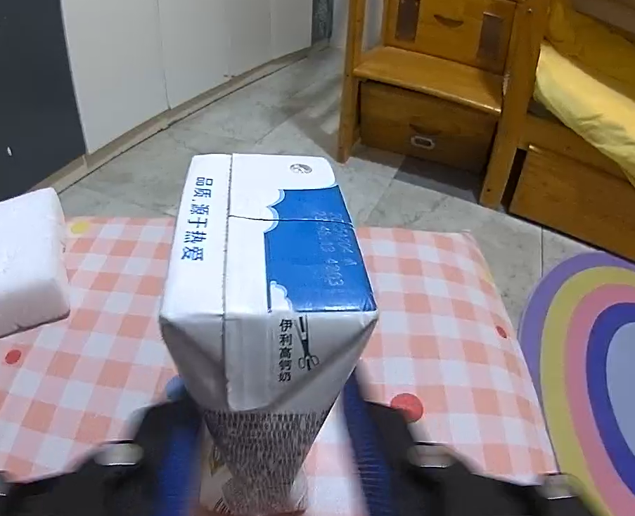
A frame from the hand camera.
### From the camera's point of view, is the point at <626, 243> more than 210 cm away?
no

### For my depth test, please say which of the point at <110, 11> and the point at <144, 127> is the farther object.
the point at <144, 127>

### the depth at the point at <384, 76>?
107.6 cm

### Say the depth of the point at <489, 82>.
112.4 cm

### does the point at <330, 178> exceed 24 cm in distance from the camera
no

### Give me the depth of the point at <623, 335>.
78.3 cm

